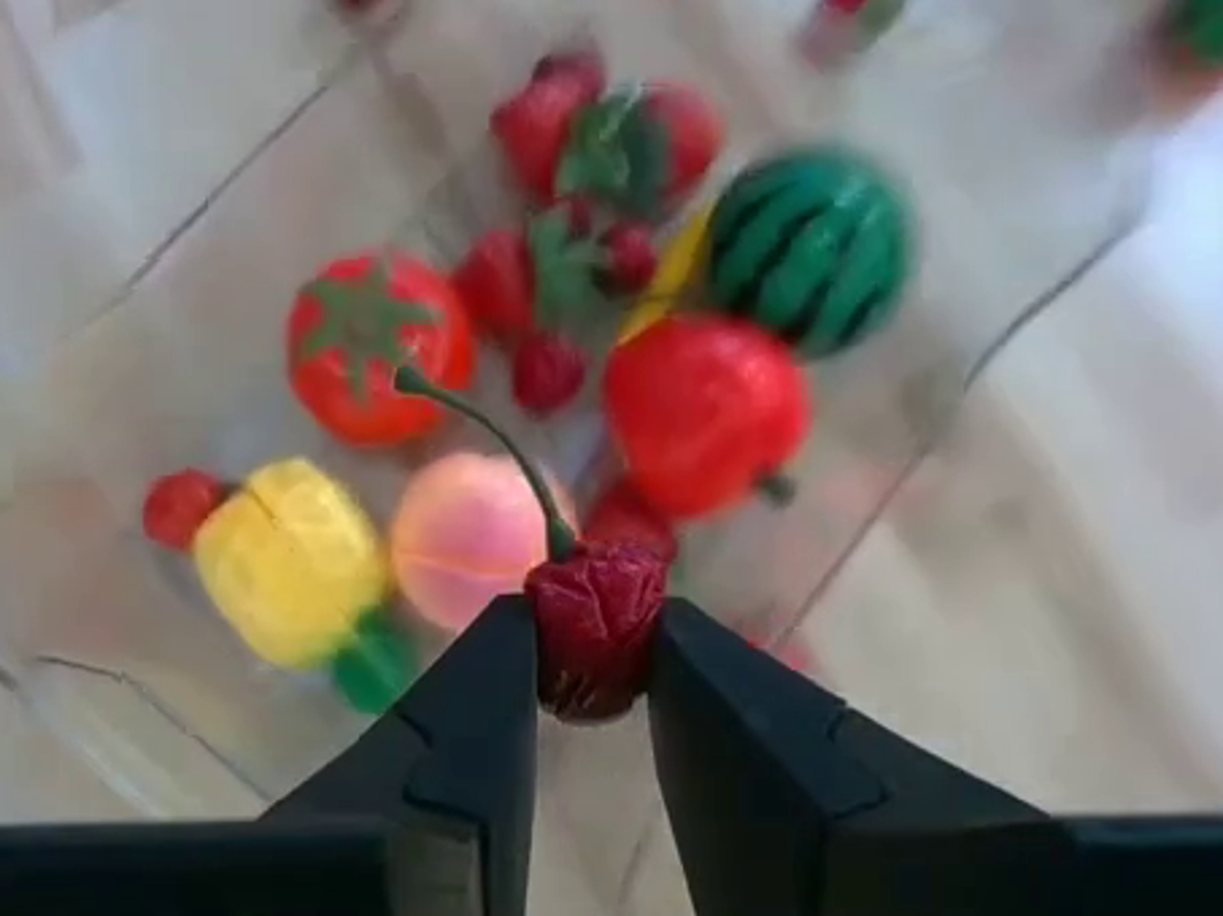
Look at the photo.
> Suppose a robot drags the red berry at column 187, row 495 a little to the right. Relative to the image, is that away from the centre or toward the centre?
toward the centre
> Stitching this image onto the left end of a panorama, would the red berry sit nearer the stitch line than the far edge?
no
